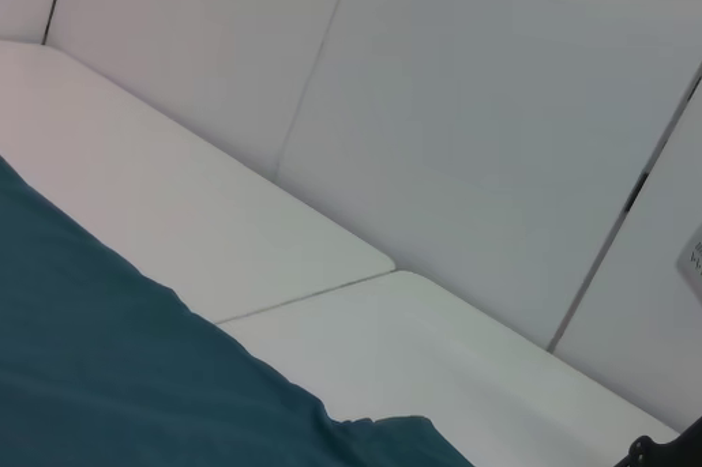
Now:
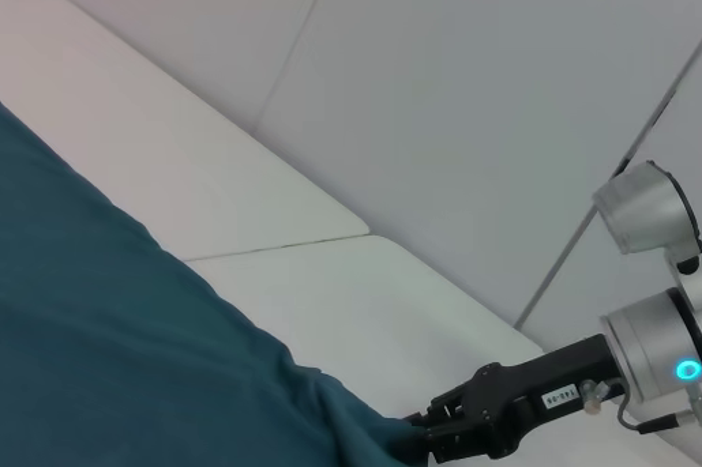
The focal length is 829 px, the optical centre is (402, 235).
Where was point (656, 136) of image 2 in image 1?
[671, 151]
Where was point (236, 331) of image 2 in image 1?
[271, 391]
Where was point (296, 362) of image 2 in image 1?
[332, 417]
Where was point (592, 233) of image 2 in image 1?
[616, 251]
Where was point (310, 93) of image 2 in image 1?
[324, 135]
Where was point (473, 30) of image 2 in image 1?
[479, 61]
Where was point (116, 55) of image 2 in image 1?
[134, 115]
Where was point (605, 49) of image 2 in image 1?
[612, 69]
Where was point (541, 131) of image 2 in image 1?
[556, 154]
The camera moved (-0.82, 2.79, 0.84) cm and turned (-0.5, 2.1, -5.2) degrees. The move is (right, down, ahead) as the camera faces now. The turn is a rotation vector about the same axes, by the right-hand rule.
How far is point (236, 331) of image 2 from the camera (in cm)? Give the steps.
In image 1: (271, 391)
Lens distortion: small
With the camera's turn undone = (271, 391) rotated by (0.5, -2.1, 5.2) degrees = (227, 371)
Parallax in y = 371 − 331 = 40 px
Pixels from centre = 371 − 235 = 136 px
Depth = (focal length × move down − pixels from centre × move ahead) / parallax = (829 × 2.79 − 136 × 0.84) / 40 = (2312.91 − 114.24) / 40 = 2198.67 / 40 = 55.0 cm
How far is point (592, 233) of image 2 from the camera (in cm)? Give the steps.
In image 1: (616, 251)
Lens distortion: small
With the camera's turn undone = (616, 251) rotated by (0.5, -2.1, 5.2) degrees = (582, 261)
Parallax in y = 261 − 233 = 28 px
Pixels from centre = 261 − 235 = 26 px
Depth = (focal length × move down − pixels from centre × move ahead) / parallax = (829 × 2.79 − 26 × 0.84) / 28 = (2312.91 − 21.84) / 28 = 2291.07 / 28 = 81.8 cm
